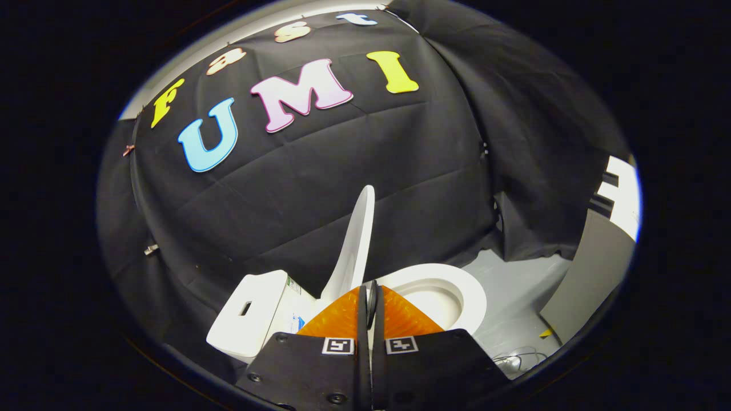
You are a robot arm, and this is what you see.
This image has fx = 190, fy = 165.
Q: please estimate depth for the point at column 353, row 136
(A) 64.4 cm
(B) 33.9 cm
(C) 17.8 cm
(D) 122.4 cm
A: A
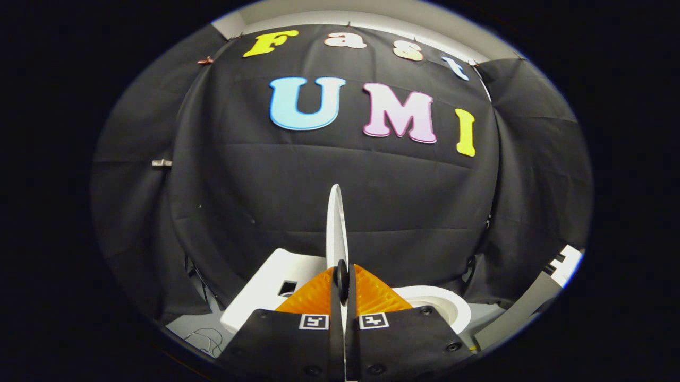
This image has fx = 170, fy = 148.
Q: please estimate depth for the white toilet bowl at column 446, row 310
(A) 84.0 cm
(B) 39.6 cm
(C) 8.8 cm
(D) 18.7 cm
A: B
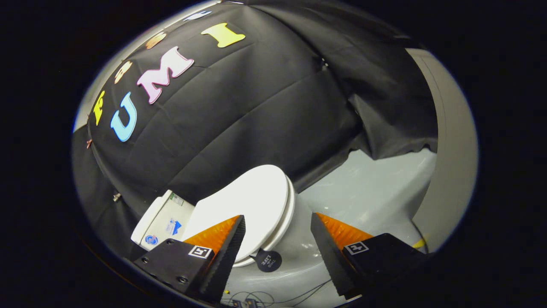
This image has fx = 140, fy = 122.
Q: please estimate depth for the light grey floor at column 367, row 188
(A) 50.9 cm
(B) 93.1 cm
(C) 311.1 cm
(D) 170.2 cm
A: A
